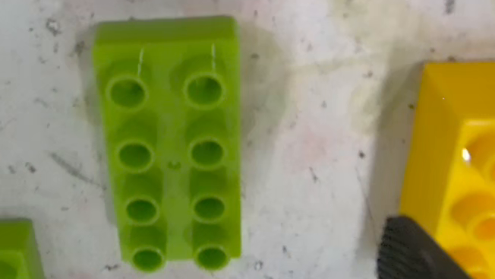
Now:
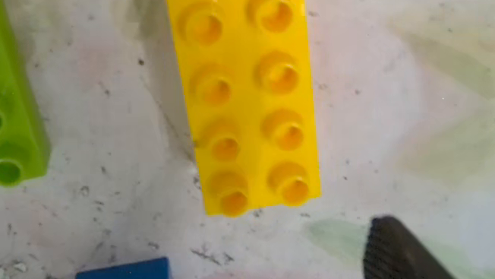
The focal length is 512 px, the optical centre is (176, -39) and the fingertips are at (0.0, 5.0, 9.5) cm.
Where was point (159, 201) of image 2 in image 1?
out of view
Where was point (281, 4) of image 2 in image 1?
out of view
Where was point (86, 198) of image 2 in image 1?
[257, 272]
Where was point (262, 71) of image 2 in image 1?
out of view
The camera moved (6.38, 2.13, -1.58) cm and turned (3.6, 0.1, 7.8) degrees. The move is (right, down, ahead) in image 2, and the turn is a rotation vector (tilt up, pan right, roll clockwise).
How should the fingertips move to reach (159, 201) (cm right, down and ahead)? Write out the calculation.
In image 1: out of view, so can't triangulate
Estimated depth ≈ 16.2 cm
Right of the camera ≈ -0.5 cm
Down from the camera ≈ 7.1 cm
Offset = (right, down, depth) - fingertips = (-0.5, 7.1, 16.2) - (0.0, 5.0, 9.5) = (-0.5, 2.1, 6.7) cm
If I closed now, would that point be between the fingertips? no
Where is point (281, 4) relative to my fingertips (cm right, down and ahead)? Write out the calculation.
In image 1: out of view, so can't triangulate
Estimated depth ≈ 11.8 cm
Right of the camera = (x - centre x) × depth / focal length = (281 - 176) × 11.8 / 512 = 2.4 cm
Down from the camera = (y - centre y) × depth / focal length = (4 - (-39)) × 11.8 / 512 = 1.0 cm
Offset = (right, down, depth) - fingertips = (2.4, 1.0, 11.8) - (0.0, 5.0, 9.5) = (2.4, -4.0, 2.3) cm
If I closed now, would that point be between the fingertips? no
